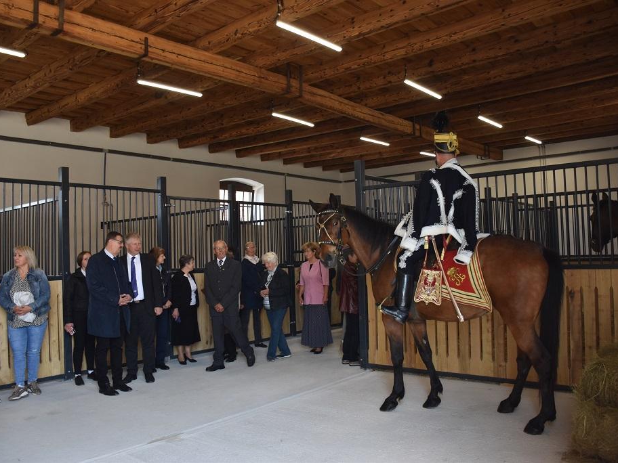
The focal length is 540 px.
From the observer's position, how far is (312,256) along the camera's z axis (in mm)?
6200

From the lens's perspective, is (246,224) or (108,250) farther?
(246,224)

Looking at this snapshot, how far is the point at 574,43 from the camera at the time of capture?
6.73 meters

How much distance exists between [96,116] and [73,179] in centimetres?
115

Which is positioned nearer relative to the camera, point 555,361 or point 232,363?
point 555,361

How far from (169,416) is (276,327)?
84.3 inches

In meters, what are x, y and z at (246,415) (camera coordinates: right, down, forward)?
(-0.44, 1.29, 3.78)

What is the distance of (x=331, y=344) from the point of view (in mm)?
6646

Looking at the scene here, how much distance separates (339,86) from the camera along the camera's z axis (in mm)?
8211

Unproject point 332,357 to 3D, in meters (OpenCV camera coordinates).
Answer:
(0.25, 1.37, 5.86)

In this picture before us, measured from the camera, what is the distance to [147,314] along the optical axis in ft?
15.9

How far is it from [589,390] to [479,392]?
1531mm

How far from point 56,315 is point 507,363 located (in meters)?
4.03

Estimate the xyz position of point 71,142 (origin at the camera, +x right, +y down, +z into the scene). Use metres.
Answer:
(-4.10, -1.54, 9.25)

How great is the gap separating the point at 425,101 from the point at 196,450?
7494 mm

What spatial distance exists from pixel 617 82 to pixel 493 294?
6.07 meters

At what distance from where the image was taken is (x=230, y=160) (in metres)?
12.0

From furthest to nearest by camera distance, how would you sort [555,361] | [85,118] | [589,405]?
1. [85,118]
2. [555,361]
3. [589,405]

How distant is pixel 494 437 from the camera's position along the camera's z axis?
3.19m

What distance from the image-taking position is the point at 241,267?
5.97 m

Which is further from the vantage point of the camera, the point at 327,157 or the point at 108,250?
the point at 327,157

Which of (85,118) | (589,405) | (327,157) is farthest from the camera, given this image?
(327,157)

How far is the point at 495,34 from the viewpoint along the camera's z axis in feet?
21.3
